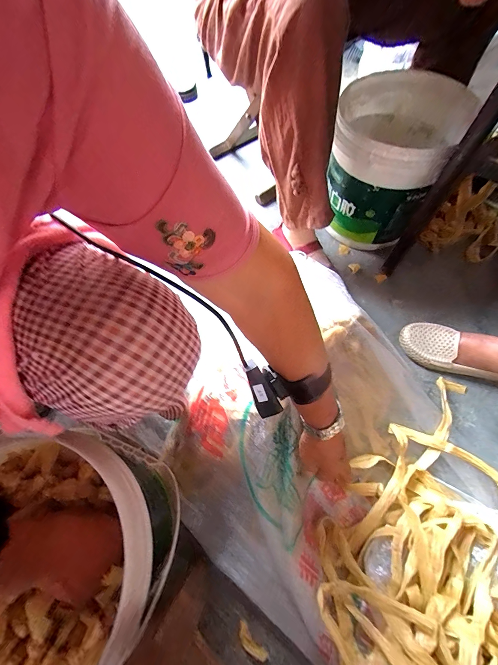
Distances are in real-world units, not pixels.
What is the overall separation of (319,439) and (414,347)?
13.91 inches

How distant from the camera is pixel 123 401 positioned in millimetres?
212

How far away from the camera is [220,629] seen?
43.1 cm

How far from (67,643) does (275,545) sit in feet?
0.851

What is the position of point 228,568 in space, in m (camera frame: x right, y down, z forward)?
(-0.031, 0.362, 0.446)

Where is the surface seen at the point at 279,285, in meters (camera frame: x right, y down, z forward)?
(0.027, -0.042, 0.260)

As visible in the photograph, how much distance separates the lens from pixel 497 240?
0.773 metres

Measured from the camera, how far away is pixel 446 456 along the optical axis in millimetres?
525

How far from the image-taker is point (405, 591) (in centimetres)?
40.3

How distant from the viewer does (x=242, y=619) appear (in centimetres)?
43.9

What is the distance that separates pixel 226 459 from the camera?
0.431 m

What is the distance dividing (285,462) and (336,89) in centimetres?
51.8

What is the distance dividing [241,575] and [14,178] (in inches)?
21.38

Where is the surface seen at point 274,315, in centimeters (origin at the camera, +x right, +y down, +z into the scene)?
(2.3, -1.5, 26.5)

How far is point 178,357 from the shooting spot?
232 mm

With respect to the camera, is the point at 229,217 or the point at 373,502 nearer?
the point at 229,217

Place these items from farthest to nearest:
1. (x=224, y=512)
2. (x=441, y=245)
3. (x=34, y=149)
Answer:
1. (x=441, y=245)
2. (x=224, y=512)
3. (x=34, y=149)

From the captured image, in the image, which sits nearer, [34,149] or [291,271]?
[34,149]

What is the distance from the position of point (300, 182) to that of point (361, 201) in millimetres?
213

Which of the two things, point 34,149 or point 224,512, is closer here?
point 34,149

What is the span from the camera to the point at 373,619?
16.12 inches

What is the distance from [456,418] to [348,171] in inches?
20.86

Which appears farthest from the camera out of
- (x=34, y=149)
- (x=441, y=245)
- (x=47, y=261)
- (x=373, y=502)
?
(x=441, y=245)
